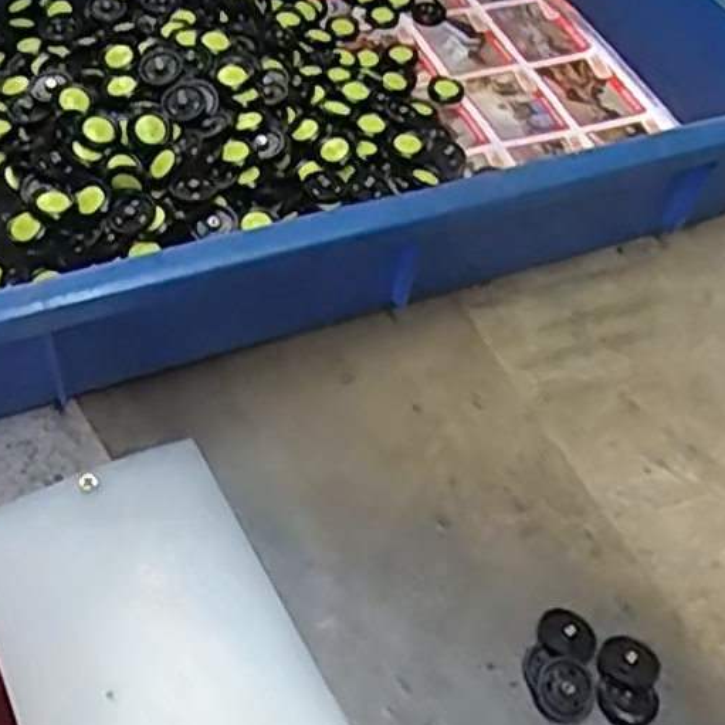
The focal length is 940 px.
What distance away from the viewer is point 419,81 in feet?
1.653

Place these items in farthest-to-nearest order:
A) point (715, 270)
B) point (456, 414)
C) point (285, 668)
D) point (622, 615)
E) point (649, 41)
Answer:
point (649, 41) → point (715, 270) → point (456, 414) → point (622, 615) → point (285, 668)

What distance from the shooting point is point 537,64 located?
0.528 m

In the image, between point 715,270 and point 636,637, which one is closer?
point 636,637

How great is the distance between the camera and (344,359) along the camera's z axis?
0.404 metres

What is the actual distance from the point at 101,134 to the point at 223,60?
0.241 ft

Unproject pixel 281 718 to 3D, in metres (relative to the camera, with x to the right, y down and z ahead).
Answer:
(-0.026, 0.115, 0.304)

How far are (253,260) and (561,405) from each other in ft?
0.494

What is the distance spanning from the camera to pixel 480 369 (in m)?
0.410

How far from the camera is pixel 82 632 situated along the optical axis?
309 mm

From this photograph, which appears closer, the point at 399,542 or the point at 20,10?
the point at 399,542

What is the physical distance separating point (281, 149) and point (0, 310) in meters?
0.160

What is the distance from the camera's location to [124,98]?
1.368 feet

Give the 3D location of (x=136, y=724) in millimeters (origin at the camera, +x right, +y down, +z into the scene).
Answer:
(-72, 115, 297)

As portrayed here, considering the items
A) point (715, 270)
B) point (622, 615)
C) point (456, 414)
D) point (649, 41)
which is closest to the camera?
point (622, 615)

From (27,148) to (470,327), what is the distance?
206mm

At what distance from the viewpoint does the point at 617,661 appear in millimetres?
333

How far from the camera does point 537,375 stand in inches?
16.18

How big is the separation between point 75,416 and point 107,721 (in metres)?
0.124

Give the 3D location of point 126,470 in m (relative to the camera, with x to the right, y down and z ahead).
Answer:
(-0.088, 0.040, 0.349)

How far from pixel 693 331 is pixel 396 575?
0.185 metres

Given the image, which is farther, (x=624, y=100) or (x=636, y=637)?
(x=624, y=100)

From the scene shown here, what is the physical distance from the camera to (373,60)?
20.08 inches
